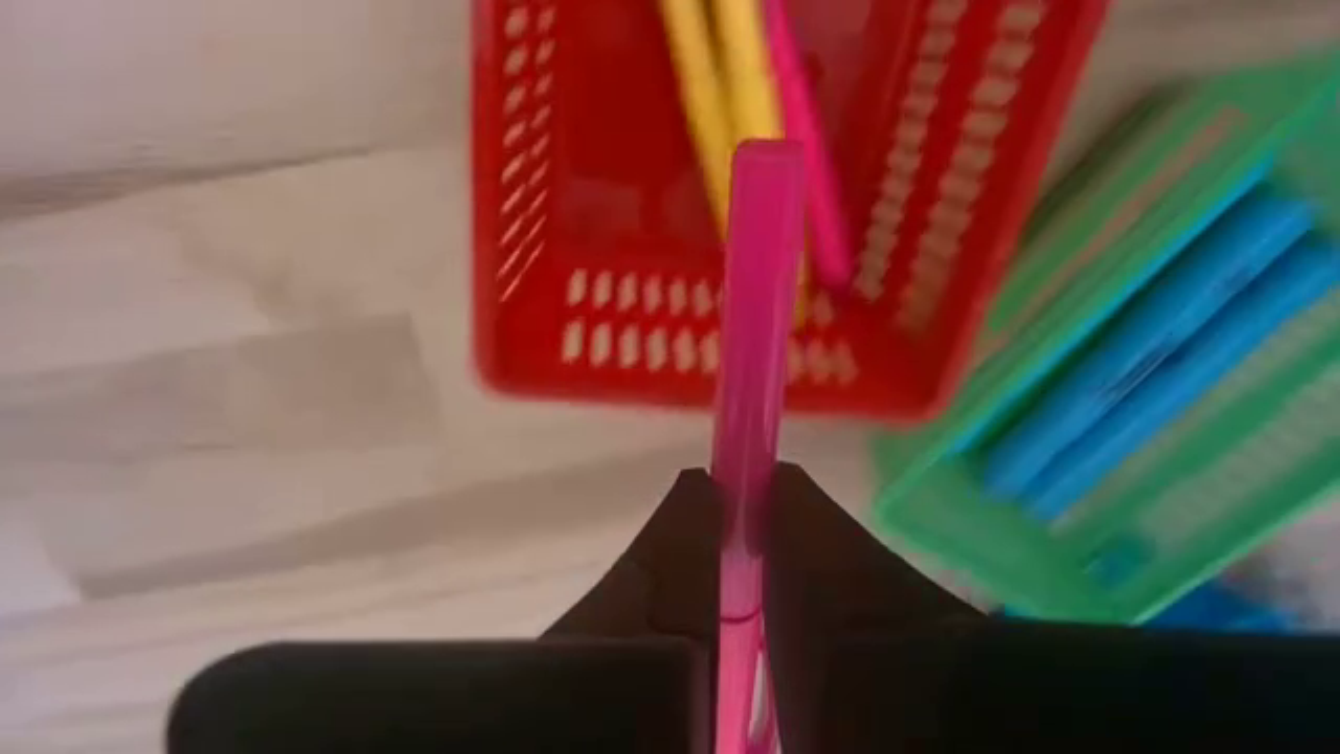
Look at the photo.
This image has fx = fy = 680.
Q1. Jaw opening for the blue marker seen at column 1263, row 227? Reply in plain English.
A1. Close to 1.9 centimetres.

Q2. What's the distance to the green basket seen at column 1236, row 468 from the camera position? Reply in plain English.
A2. Looks like 21.0 centimetres.

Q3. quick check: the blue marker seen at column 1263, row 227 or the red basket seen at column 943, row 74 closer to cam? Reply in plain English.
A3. The red basket is in front.

